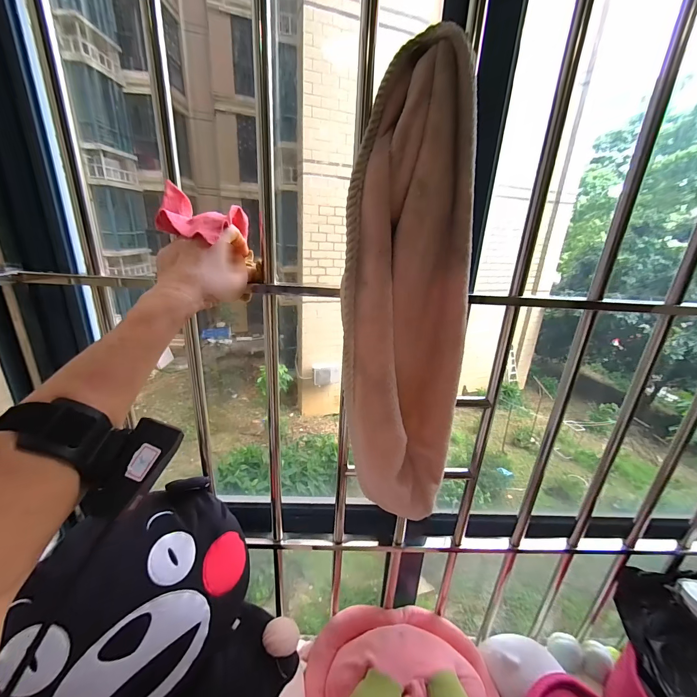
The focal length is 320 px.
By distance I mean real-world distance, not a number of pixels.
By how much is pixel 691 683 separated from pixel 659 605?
0.102 m

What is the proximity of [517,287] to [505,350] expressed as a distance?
0.092 meters

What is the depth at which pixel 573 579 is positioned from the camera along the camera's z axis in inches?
30.04

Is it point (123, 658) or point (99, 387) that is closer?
point (99, 387)

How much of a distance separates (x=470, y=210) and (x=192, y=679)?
2.332 ft

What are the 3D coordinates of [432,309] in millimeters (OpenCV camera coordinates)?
(104, -49, 396)

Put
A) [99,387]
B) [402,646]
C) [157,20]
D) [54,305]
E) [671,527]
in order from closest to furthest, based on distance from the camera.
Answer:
[99,387], [157,20], [54,305], [402,646], [671,527]

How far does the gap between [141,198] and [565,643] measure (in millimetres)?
1228

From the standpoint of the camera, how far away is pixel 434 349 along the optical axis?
0.405 m

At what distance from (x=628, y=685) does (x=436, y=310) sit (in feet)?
2.507

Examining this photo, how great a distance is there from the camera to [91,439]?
0.724 feet

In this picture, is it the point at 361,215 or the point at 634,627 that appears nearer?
the point at 361,215

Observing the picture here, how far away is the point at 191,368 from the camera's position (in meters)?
0.461

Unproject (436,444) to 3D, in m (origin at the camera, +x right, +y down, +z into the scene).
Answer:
(0.119, 0.130, 0.436)

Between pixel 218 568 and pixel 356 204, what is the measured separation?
1.744ft

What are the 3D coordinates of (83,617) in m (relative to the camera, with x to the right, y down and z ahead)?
(-0.299, 0.304, 0.362)

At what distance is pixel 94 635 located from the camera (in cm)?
36.0

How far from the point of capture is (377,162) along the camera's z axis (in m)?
0.347

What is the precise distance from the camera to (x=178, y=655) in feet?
1.329

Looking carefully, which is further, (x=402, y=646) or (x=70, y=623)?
(x=402, y=646)

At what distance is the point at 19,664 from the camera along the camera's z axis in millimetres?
329

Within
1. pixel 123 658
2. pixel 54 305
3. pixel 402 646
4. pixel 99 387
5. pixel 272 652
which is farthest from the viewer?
pixel 402 646

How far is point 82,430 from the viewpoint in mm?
215
